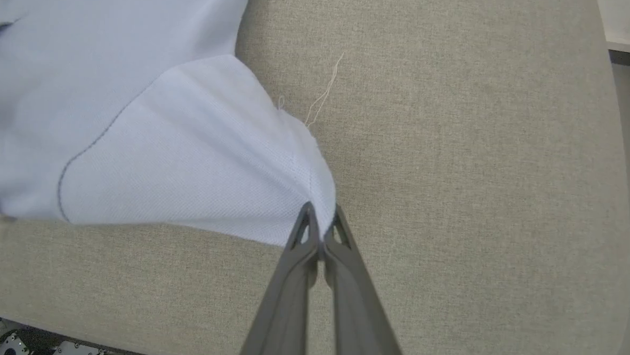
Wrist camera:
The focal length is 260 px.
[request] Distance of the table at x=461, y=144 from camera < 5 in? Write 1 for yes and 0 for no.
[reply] 0
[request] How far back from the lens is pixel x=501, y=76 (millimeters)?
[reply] 225 mm.
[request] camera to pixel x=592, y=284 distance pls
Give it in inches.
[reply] 7.3 in.
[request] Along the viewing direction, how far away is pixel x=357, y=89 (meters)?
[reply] 0.222 m.
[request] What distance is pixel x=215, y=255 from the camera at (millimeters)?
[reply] 200 mm.
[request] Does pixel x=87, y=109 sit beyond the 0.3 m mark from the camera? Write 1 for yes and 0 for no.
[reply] 0
